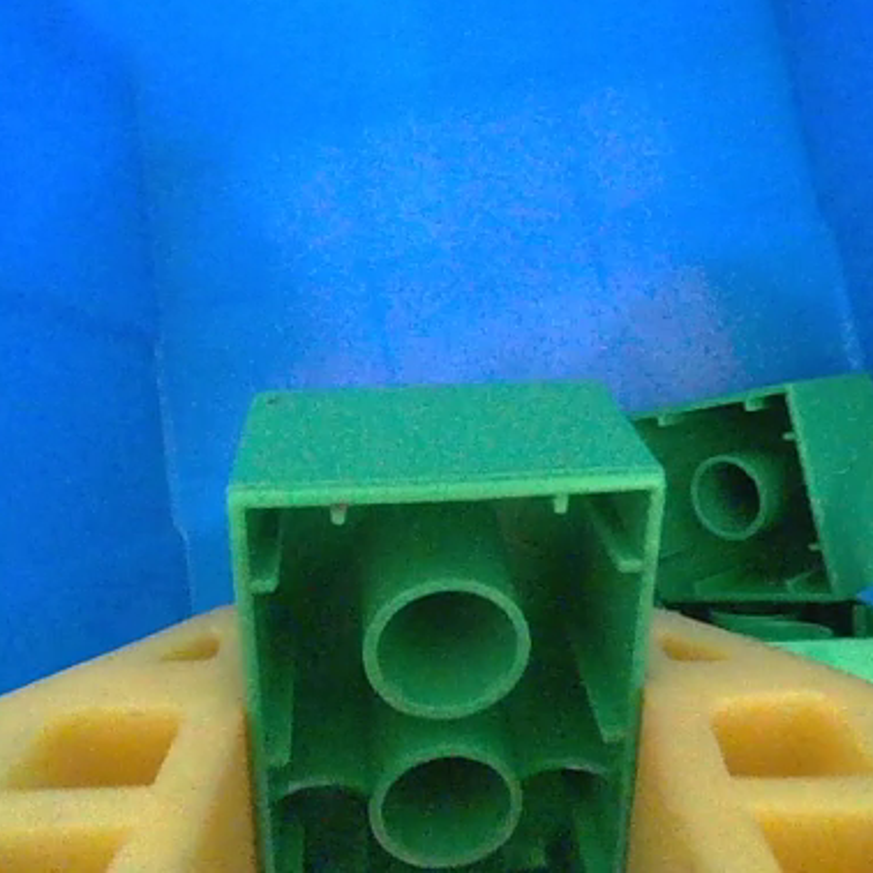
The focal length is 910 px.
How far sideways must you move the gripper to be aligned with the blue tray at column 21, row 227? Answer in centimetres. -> 6.2 cm left, roughly.
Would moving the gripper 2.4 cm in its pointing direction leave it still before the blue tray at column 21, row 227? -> Yes.
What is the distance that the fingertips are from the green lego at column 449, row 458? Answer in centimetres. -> That's about 3.3 cm.
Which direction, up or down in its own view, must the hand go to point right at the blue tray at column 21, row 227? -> Shift up.
